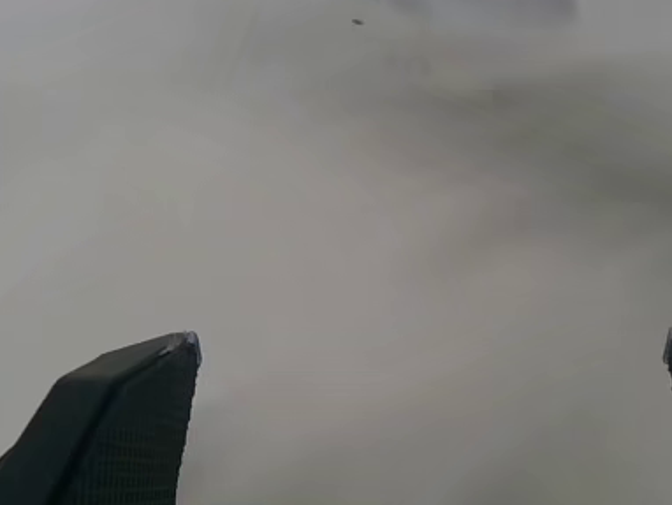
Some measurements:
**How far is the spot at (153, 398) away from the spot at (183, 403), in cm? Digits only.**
1.1

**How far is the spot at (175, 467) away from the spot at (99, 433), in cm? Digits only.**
2.3

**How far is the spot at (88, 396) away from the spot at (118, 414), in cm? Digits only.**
0.4

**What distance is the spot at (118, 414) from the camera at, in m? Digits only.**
0.074

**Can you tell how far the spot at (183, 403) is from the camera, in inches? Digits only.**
3.7

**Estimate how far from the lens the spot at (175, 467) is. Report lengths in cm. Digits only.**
9.0

